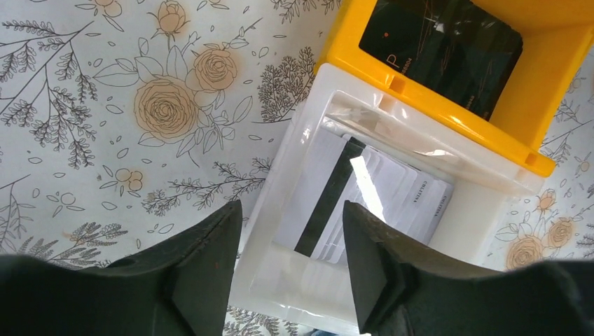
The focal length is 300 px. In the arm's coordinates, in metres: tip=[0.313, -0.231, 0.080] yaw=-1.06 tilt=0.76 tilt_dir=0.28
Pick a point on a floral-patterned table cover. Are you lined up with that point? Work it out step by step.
Floral-patterned table cover: at (155, 87)
Going straight down, the gripper lands at: (275, 184)
Offset right in the image: about -0.076 m
Offset up in the image: about 0.065 m
Image right, in the arm's axes = (cos(yaw), sin(yaw)) = (cos(-1.06), sin(-1.06)) = (0.489, -0.872)
Image up, in the arm's axes = (-sin(yaw), cos(yaw)) = (0.872, 0.489)
Move = offset right * image right + offset up * image up = -0.076 * (0.489, -0.872) + 0.065 * (0.872, 0.489) = (0.020, 0.098) m
Goal = tip + move = (0.313, -0.231) + (0.020, 0.098) = (0.333, -0.133) m
Distance to move = sqrt(0.020^2 + 0.098^2) = 0.100 m
Lined up (within 0.02 m)? 0.100 >= 0.02, so no
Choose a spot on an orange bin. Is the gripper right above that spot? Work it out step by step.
Orange bin: at (553, 22)
Going straight down, the gripper lands at: (275, 184)
Offset right in the image: about 0.187 m
Offset up in the image: about 0.112 m
Image right, in the arm's axes = (cos(yaw), sin(yaw)) = (cos(-1.06), sin(-1.06)) = (0.489, -0.872)
Image up, in the arm's axes = (-sin(yaw), cos(yaw)) = (0.872, 0.489)
Move = offset right * image right + offset up * image up = 0.187 * (0.489, -0.872) + 0.112 * (0.872, 0.489) = (0.189, -0.108) m
Goal = tip + move = (0.313, -0.231) + (0.189, -0.108) = (0.502, -0.339) m
Distance to move = sqrt(0.189^2 + (-0.108)^2) = 0.218 m
Lined up (within 0.02 m)? 0.218 >= 0.02, so no
